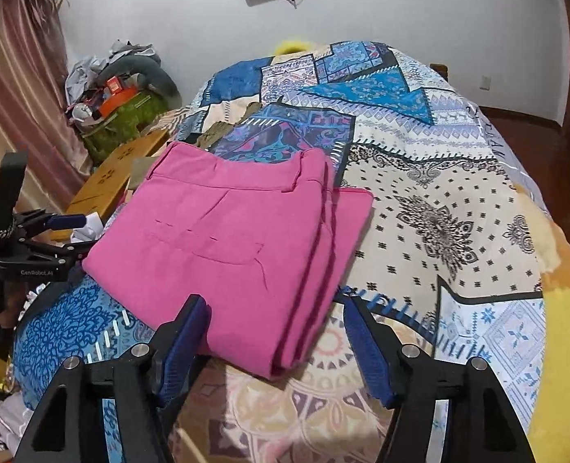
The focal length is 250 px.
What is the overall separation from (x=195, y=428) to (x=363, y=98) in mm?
485

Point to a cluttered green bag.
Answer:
[126,111]

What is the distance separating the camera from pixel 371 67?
534mm

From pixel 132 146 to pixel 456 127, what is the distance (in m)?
1.050

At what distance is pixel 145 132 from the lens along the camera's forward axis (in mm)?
1001

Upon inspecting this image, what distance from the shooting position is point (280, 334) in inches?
4.27

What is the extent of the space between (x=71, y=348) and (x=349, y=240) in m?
0.209

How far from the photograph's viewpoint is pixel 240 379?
103 mm

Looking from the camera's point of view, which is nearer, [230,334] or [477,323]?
[230,334]

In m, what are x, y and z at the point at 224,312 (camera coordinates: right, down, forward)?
(-0.030, 0.040, 0.119)

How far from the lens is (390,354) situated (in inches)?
2.72

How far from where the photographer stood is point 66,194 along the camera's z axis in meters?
1.255

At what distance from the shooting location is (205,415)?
8.7 centimetres

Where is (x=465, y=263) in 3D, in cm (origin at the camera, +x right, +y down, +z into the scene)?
(17.9, 3.0, 20.2)

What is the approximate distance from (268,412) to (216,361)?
0.120ft

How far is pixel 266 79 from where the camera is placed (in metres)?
0.688

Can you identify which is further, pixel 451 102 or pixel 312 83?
pixel 312 83

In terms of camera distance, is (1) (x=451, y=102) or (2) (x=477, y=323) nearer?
(2) (x=477, y=323)
